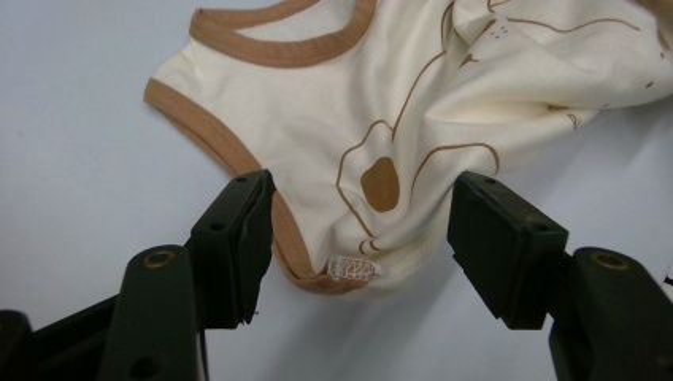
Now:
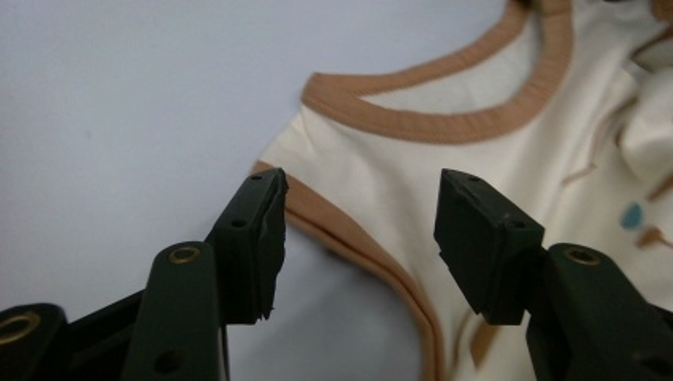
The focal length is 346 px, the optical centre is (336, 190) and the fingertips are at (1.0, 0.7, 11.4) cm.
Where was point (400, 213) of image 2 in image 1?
[268, 121]
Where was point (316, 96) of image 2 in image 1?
[201, 30]
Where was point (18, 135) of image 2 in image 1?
out of view
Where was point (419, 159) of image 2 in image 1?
[283, 80]
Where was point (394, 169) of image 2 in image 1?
[265, 89]
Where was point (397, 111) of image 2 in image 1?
[264, 42]
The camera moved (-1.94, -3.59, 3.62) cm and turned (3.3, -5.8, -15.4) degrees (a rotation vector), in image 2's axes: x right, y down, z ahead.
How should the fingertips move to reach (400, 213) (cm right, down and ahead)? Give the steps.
Match in image 1: (268, 121)
Lens distortion: small
With the camera's turn undone = (268, 121) rotated by (-3.3, 5.8, 15.4) degrees = (321, 131)
Parallax in y = 131 - 213 = -82 px
Pixels from centre = 131 - 190 = -59 px
Depth = (focal length * move down - pixels from centre * move ahead) / parallax = (346 * (-3.59) - (-59) * 3.62) / (-82) = (-1242.14 - (-213.58)) / (-82) = -1028.56 / (-82) = 12.5 cm
Right of the camera = (x - centre x) * depth / focal length = (400 - 336) * 12.5 / 346 = 2.3 cm
Down from the camera = (y - centre y) * depth / focal length = (213 - 190) * 12.5 / 346 = 0.8 cm
Offset = (right, down, depth) - fingertips = (2.3, 0.8, 12.5) - (1.0, 0.7, 11.4) = (1.3, 0.1, 1.1) cm
Is that point where the fingertips would close? maybe
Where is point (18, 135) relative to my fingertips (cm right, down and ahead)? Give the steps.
Match in image 1: out of view, so can't triangulate
Estimated depth ~ 14.7 cm
Right of the camera ~ -13.7 cm
Down from the camera ~ -2.4 cm
Offset = (right, down, depth) - fingertips = (-13.7, -2.4, 14.7) - (1.0, 0.7, 11.4) = (-14.7, -3.1, 3.3) cm
Is that point where the fingertips would close? no
